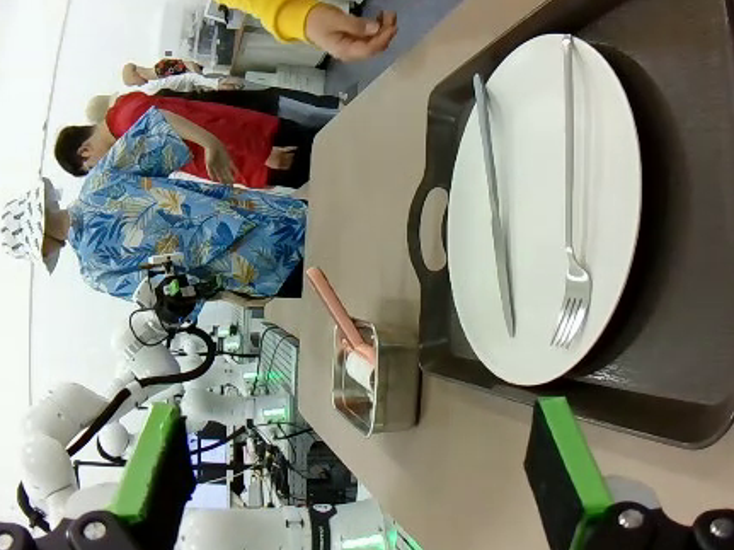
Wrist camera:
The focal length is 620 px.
State how much farther from the camera the point at (x=191, y=229) is than the point at (x=520, y=491). (in m) Roughly is fine.
1.3
Compare the depth of the point at (x=617, y=38) and the point at (x=399, y=50). Which is farther?
point at (x=399, y=50)
Estimate depth: the point at (x=16, y=77). (in m) Roughly is fine.
4.1
Tell me how far into the scene the point at (x=258, y=276) sits, measured from the camera. (in m) Roughly is fine.
1.8
Can you tell how far the point at (x=261, y=460) is from the camera, in m? Roughly is fine.
2.6
